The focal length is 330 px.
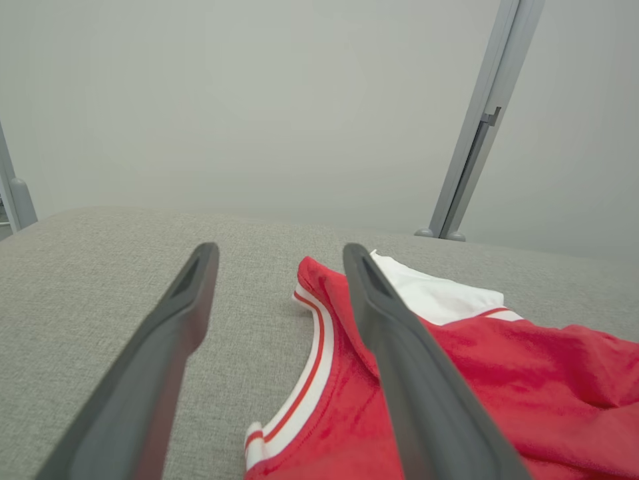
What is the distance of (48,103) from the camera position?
636 millimetres

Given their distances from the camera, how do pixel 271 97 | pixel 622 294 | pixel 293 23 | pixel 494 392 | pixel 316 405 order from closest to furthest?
pixel 316 405
pixel 494 392
pixel 622 294
pixel 293 23
pixel 271 97

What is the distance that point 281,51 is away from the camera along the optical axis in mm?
579

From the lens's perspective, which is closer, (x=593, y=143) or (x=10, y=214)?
(x=593, y=143)

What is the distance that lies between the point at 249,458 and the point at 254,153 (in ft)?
1.98

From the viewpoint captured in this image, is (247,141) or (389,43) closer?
(389,43)

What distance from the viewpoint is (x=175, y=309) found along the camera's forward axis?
2.95 inches

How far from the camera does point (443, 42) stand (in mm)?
566

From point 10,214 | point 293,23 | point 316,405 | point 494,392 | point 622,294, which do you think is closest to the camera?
point 316,405

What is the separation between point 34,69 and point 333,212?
0.70m

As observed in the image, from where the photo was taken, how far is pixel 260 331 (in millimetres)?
246

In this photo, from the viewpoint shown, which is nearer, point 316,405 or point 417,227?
point 316,405

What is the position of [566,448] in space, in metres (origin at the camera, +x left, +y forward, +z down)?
(-0.130, 0.179, 0.110)

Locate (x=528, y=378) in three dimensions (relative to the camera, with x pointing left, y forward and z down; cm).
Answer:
(-13.3, 21.9, 8.8)

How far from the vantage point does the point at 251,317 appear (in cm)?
25.8

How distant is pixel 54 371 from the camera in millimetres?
194

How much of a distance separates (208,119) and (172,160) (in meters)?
0.13

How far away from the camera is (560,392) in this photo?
8.46 inches

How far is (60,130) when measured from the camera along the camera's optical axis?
0.67 m

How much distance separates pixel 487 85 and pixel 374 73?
0.20 m

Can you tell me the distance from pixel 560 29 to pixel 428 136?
261 mm

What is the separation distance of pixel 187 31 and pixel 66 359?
1.949ft

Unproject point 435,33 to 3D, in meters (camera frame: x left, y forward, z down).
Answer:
(-0.198, 0.560, -0.352)
